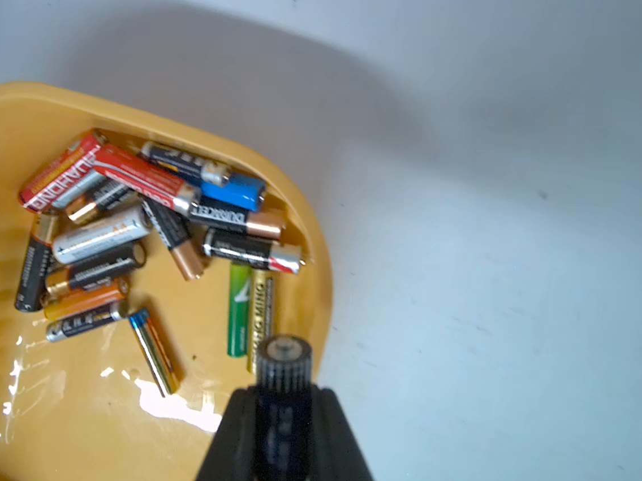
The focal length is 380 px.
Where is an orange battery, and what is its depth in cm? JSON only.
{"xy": [82, 300], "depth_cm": 19.3}
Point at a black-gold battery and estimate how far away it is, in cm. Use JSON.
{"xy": [45, 225], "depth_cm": 19.0}
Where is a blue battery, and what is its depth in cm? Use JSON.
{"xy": [245, 190], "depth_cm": 17.0}
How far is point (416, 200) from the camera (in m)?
0.185
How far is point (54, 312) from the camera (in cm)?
19.4
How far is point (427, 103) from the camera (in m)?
0.183
